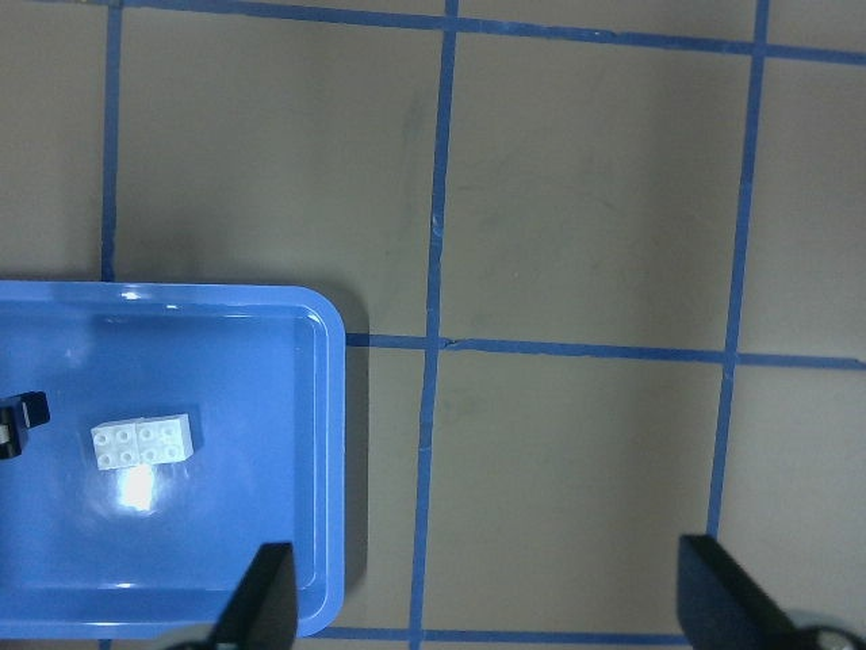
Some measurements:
**Teleop check — nudging the hand 10 centimeters forward, would it still be short of the white block at pixel (142, 440)?**
Yep.

**What's the horizontal offset of the white block at pixel (142, 440) from the tool tip in this view? Give it in cm. Digits only. Positive means left.**
22.7

